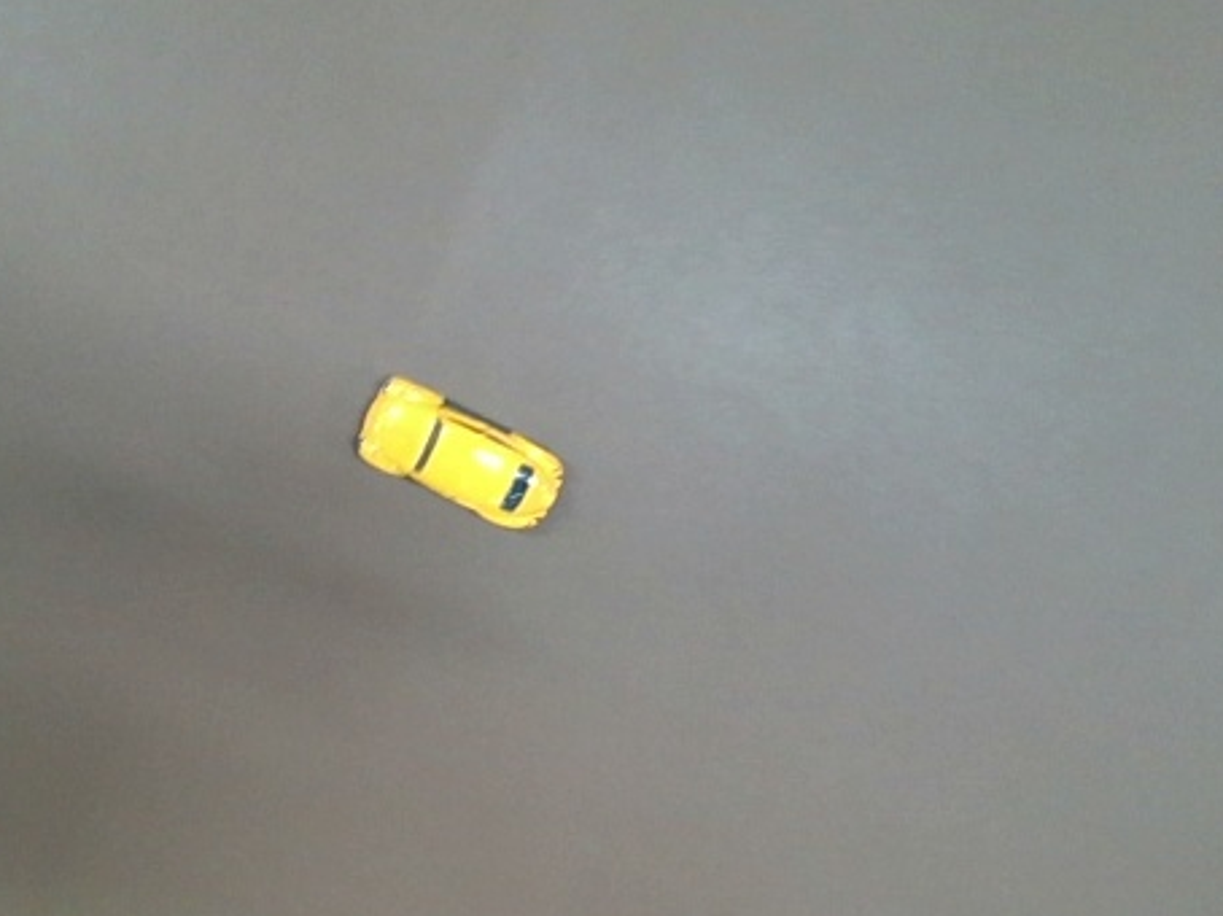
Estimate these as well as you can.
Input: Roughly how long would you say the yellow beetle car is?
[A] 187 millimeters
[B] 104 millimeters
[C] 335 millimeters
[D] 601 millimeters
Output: [B]
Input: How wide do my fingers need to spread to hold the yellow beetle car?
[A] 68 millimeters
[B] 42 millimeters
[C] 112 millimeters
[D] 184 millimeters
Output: [B]
